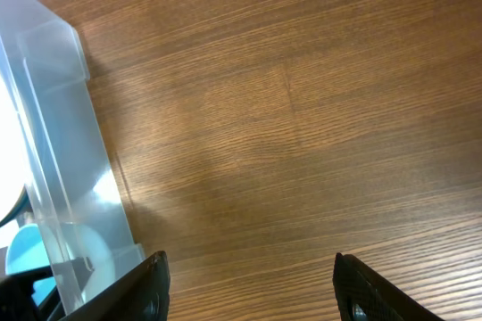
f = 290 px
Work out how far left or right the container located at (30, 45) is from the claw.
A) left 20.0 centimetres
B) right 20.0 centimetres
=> A
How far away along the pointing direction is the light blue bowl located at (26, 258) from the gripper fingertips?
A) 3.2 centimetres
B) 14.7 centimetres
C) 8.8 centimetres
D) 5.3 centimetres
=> B
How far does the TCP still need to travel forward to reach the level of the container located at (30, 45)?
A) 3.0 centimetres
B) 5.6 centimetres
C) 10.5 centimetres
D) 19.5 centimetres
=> D
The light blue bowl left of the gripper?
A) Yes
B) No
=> A
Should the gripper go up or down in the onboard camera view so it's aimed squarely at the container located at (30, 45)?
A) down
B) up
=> B
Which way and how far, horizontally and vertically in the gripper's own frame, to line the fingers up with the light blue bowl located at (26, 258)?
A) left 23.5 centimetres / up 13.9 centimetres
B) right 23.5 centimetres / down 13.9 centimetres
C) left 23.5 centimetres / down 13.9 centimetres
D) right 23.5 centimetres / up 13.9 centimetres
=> C
